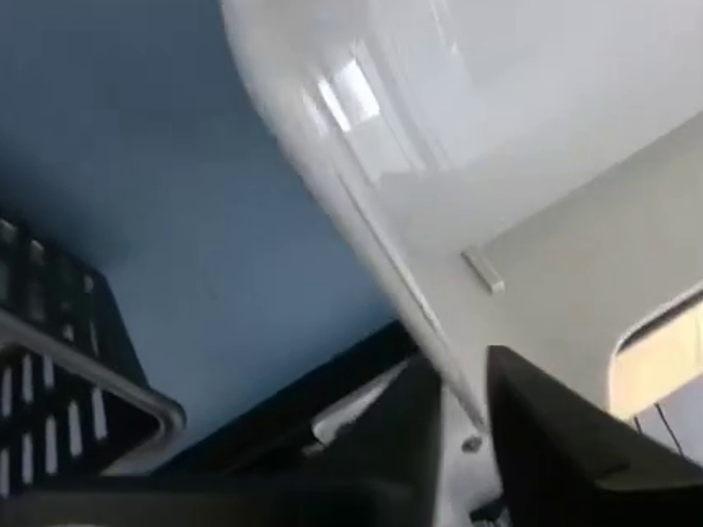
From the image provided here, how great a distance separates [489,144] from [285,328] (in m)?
0.091

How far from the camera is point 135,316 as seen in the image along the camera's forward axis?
167mm

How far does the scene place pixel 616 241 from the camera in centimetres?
16.9

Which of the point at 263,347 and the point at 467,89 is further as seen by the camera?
the point at 263,347

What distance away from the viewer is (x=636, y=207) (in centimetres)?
17.2

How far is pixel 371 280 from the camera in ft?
0.602

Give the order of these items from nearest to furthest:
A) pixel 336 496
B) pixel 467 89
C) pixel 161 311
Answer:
pixel 336 496 < pixel 467 89 < pixel 161 311

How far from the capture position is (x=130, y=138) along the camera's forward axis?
0.136 meters

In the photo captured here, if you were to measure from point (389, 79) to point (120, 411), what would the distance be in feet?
0.330

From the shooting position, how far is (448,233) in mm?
174

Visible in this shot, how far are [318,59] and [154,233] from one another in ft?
0.217

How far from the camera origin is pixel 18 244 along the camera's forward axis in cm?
12.4

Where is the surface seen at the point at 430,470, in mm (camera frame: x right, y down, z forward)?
(10, 26, 65)

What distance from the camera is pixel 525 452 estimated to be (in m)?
0.075

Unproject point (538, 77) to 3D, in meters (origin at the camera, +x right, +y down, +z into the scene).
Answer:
(0.055, -0.055, 0.151)

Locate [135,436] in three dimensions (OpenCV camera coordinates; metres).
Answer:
(-0.046, 0.037, 0.118)

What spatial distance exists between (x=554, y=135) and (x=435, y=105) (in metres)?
0.045

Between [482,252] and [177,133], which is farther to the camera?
[482,252]

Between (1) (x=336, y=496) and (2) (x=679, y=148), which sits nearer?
(1) (x=336, y=496)

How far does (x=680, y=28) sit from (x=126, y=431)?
190mm

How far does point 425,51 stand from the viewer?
135 millimetres

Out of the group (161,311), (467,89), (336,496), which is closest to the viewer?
(336,496)

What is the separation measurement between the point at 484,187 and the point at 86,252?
0.117 m
